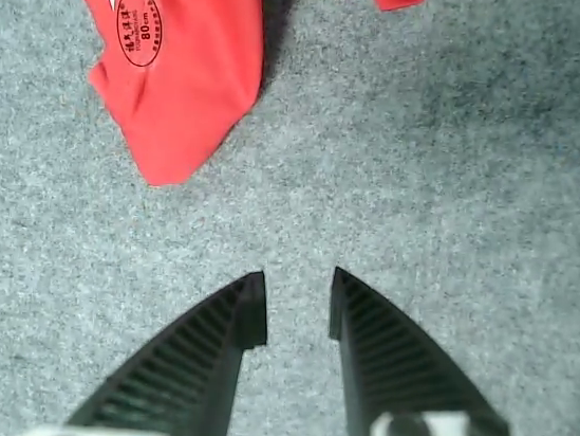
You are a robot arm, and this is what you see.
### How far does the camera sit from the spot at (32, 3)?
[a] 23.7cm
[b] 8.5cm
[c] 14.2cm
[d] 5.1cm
a

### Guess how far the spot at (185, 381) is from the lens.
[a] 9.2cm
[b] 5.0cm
a

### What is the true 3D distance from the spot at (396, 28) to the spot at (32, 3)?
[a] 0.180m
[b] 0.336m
a

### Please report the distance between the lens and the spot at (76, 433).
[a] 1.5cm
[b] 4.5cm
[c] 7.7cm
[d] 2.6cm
c

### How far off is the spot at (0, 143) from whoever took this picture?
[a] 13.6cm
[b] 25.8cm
b

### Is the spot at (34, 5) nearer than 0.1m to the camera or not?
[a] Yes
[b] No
b

